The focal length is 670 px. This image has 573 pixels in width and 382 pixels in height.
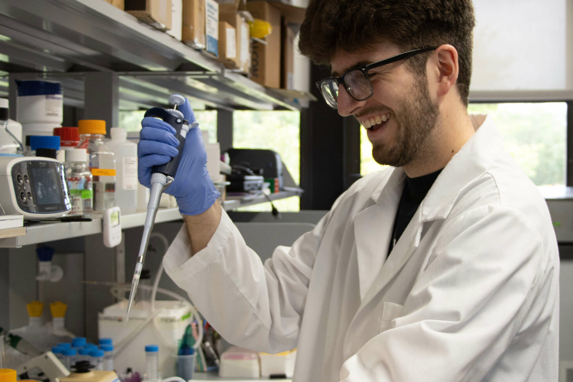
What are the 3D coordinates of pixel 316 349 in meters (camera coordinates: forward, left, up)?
(1.36, -0.06, -0.32)

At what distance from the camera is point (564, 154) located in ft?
13.1

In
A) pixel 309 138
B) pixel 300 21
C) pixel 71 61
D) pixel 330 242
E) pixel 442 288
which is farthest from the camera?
pixel 309 138

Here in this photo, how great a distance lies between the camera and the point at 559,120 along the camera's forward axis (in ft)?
13.1

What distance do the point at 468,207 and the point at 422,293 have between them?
0.21 metres

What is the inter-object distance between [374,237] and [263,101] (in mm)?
1701

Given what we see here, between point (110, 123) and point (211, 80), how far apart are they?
0.44 meters

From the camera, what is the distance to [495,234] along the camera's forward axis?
0.96 metres

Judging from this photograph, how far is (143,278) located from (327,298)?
0.90 metres

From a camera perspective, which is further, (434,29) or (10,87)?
(10,87)

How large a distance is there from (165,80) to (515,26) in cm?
268

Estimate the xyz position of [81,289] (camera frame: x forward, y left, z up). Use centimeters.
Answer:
(203, 61, -30)

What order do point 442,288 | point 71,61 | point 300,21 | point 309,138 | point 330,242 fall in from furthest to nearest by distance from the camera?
point 309,138 → point 300,21 → point 71,61 → point 330,242 → point 442,288

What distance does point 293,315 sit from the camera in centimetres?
146

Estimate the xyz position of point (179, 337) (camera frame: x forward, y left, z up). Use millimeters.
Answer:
(1914, 302, -415)

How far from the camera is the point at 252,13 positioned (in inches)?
104

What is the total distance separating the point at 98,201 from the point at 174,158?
0.21 m

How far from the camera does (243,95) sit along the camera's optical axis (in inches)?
103

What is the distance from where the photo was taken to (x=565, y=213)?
3420 mm

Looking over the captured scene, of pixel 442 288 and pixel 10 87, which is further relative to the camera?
pixel 10 87

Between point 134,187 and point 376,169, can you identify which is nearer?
point 134,187

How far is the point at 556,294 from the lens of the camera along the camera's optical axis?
1055 millimetres

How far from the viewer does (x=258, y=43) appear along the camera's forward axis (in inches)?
101
